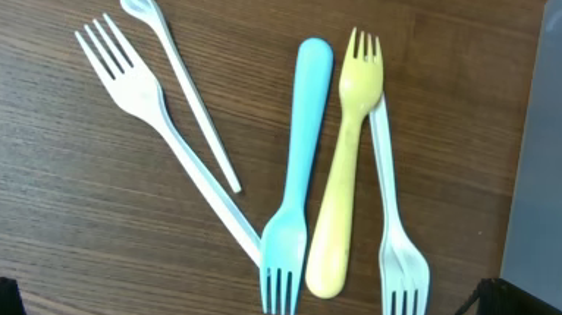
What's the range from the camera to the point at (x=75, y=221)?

approx. 251 mm

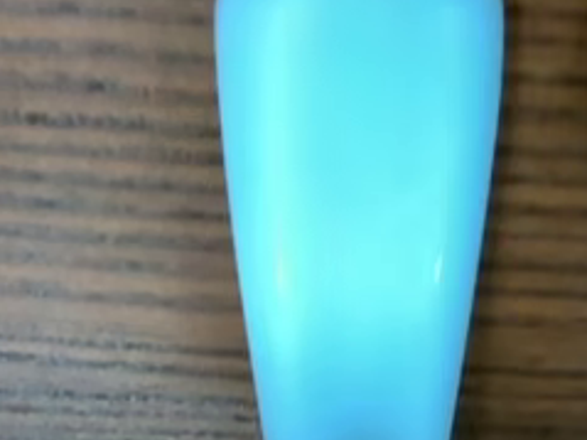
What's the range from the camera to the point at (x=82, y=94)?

approx. 73 mm

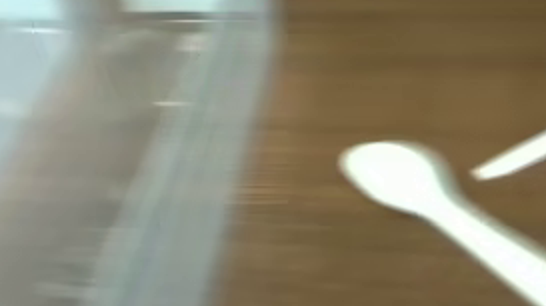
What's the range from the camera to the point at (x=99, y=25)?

approx. 427 mm

